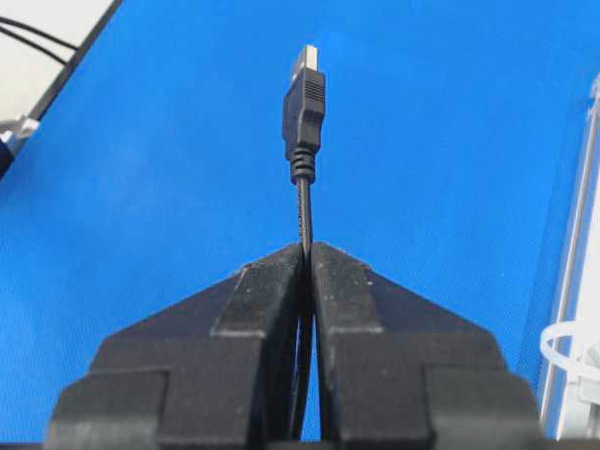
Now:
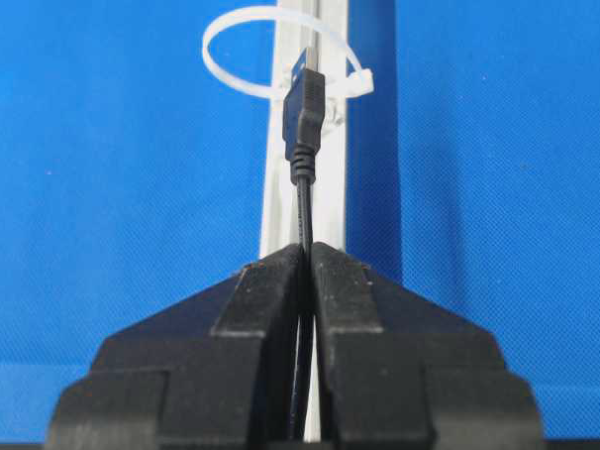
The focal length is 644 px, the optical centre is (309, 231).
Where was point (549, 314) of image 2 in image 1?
out of view
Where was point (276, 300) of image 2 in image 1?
on the gripper
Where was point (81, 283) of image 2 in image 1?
out of view
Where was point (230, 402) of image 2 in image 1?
on the gripper
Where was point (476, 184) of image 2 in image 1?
out of view
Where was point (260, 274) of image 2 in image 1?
on the gripper
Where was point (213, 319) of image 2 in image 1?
on the gripper
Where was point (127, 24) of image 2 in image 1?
[405, 210]
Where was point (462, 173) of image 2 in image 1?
out of view
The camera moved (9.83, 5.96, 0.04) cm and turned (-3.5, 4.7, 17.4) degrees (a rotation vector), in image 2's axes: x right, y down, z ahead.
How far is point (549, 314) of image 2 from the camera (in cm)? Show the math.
Same point in image 1: out of view, so can't triangulate
Depth by eye ≈ 23.4 cm
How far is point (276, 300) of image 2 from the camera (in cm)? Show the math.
Same point in image 1: it moves with the camera, so can't triangulate
Depth by eye ≈ 10.3 cm
